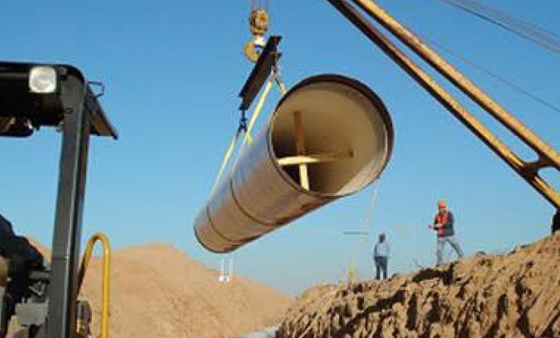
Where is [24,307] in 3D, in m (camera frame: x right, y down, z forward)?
(-1.18, 0.64, 3.61)

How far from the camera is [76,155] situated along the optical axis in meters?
3.73

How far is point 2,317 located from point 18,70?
46.6 inches

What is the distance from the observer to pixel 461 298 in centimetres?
1164

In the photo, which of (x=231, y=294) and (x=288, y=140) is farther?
(x=231, y=294)

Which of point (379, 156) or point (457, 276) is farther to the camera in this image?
point (457, 276)

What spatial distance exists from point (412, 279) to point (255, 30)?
7.21 m

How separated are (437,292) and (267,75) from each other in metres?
6.18

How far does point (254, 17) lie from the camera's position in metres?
10.8

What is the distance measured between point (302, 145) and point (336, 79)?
99cm

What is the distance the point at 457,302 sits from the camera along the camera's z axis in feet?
38.1

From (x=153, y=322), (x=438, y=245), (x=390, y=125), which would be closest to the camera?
(x=390, y=125)

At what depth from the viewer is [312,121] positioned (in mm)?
7172

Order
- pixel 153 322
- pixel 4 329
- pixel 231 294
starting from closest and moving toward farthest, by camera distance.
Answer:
1. pixel 4 329
2. pixel 153 322
3. pixel 231 294

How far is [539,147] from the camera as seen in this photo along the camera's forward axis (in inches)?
521

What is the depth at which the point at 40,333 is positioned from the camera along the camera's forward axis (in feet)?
11.9

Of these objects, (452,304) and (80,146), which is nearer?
(80,146)

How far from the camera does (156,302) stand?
26726 mm

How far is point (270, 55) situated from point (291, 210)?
5.47 ft

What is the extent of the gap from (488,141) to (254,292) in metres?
28.6

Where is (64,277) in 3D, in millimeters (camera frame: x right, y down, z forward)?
(-1003, 506, 3630)

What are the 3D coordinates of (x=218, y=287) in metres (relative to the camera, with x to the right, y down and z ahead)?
(-2.89, 5.58, 36.54)

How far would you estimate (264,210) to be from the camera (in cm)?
699
